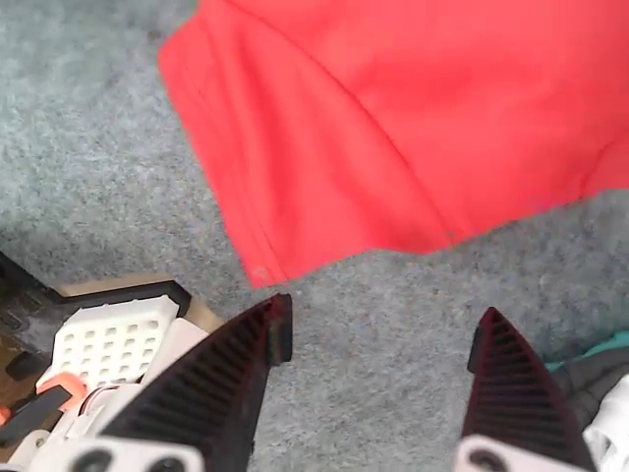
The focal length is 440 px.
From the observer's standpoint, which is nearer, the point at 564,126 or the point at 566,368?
the point at 564,126

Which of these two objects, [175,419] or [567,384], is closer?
[175,419]

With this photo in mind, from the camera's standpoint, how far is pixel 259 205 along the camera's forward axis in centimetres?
20.6

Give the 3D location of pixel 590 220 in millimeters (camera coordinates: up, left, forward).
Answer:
(7, -125, 209)

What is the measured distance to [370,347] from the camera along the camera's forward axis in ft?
0.790

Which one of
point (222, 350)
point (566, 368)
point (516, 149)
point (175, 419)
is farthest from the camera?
point (566, 368)

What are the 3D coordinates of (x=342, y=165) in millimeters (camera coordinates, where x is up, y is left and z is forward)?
(32, -8, 198)

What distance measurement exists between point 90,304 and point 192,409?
0.561 feet

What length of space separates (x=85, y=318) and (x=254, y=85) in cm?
14.1

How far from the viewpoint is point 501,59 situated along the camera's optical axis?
17.9 centimetres

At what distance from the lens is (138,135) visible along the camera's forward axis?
7.57 inches

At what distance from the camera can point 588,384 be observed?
211 mm

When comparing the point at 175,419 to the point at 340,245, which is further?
the point at 340,245

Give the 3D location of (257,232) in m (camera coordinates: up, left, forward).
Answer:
(0.002, 0.032, 0.212)

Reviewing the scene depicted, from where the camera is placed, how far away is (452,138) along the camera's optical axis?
0.193 meters

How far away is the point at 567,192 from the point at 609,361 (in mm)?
87

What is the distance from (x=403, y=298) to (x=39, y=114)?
0.186 m

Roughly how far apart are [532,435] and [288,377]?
0.602 ft

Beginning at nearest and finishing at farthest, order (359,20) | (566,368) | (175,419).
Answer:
(175,419), (359,20), (566,368)

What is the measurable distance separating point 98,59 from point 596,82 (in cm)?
20.3

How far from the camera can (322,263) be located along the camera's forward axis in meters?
0.219

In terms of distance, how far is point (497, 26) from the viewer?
6.85 inches

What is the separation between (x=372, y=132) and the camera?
192mm
